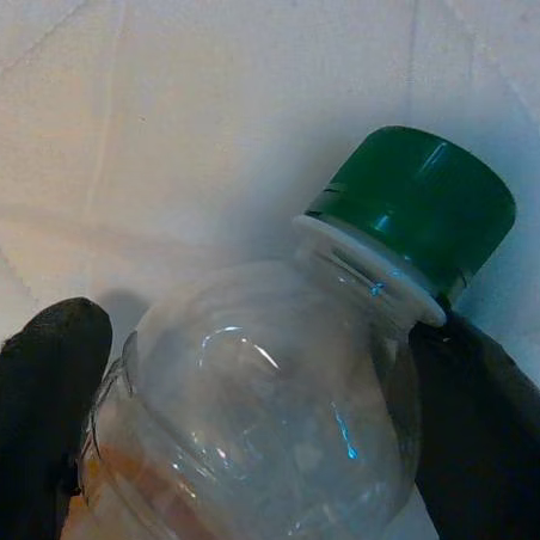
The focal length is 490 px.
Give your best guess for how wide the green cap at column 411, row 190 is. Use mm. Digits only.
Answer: 29
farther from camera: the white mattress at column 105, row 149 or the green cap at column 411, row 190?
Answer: white mattress
